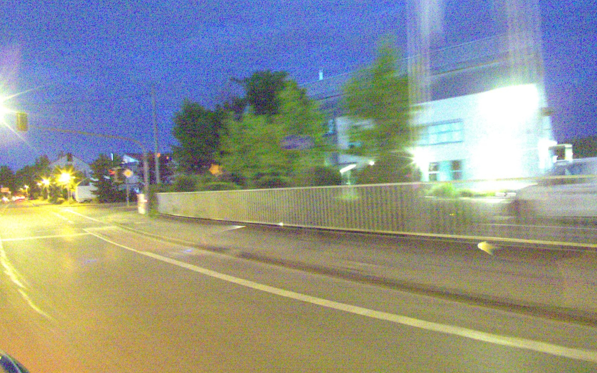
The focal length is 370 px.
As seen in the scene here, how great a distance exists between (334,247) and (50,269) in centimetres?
641

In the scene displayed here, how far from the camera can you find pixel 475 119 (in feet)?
102

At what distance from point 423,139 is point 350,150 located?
338cm

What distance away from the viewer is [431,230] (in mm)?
9110

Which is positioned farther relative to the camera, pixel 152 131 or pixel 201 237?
pixel 152 131

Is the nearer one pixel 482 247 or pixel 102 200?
pixel 482 247

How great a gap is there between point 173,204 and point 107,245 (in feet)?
25.0

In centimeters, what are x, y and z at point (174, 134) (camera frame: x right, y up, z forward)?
(-924, 376, 2782)

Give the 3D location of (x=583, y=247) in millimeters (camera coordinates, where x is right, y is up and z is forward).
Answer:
(4942, -1027, 6122)

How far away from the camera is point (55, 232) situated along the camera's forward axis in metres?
18.5

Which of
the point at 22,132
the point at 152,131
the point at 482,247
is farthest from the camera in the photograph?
the point at 152,131

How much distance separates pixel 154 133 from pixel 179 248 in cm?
2451

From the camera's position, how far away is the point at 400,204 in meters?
9.69

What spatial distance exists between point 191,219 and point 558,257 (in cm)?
1526

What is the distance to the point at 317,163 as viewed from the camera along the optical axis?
14526mm

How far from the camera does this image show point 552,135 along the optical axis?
3336 cm

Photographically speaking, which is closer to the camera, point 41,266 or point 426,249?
point 426,249

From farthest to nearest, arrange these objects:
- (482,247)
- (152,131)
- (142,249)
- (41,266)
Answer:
1. (152,131)
2. (142,249)
3. (41,266)
4. (482,247)

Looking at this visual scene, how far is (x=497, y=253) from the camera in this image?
6895 mm

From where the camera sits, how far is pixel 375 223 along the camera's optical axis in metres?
9.55

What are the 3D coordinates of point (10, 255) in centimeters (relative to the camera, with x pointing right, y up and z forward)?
(-817, -191, 1068)

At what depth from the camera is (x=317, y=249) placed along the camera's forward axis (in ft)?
29.6

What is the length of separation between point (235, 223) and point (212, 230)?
981 millimetres
